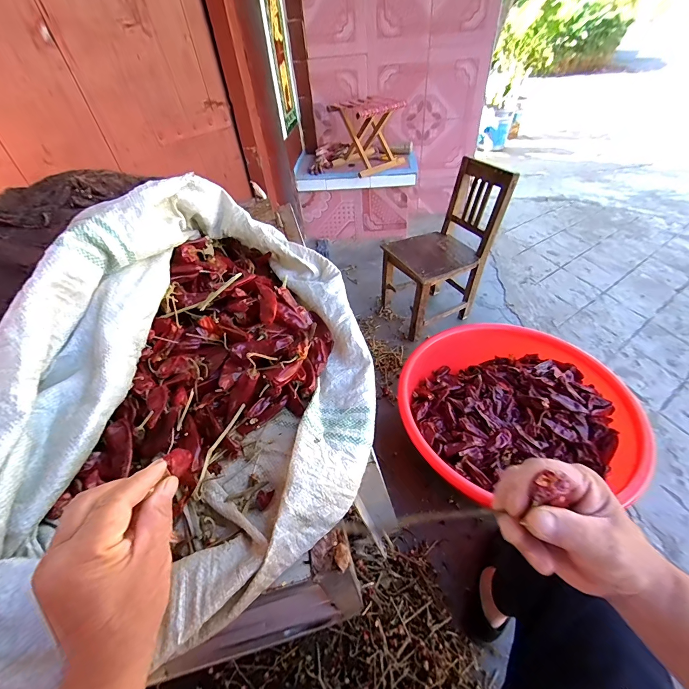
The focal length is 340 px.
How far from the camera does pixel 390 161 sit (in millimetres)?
1472

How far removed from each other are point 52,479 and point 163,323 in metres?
0.22

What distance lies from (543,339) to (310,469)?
34.48 inches

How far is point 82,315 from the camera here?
0.42 meters

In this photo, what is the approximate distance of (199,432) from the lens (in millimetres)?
426

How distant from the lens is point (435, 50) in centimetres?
122.0

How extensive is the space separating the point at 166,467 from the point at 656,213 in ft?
5.34

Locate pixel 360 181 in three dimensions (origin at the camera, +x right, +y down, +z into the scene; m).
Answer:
(0.073, -0.744, 1.548)

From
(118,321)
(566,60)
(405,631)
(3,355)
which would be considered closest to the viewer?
(3,355)

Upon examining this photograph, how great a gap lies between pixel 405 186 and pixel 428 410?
3.431 feet

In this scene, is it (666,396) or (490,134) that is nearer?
(666,396)

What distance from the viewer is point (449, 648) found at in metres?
0.66

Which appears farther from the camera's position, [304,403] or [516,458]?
[516,458]

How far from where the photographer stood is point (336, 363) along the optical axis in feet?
1.73

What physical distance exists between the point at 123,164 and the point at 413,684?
5.146 ft

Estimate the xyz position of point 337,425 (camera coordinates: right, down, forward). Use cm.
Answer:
(-0.9, 10.3, 43.2)

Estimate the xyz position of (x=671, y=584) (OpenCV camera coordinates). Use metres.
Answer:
(0.228, 0.167, 0.236)

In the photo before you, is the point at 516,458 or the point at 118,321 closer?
the point at 118,321

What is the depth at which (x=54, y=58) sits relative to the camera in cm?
88.6

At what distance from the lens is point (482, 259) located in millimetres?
1122

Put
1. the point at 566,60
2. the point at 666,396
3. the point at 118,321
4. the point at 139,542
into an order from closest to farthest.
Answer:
the point at 139,542 → the point at 118,321 → the point at 666,396 → the point at 566,60

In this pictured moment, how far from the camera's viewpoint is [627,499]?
27.94 inches

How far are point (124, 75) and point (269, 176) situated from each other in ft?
1.97
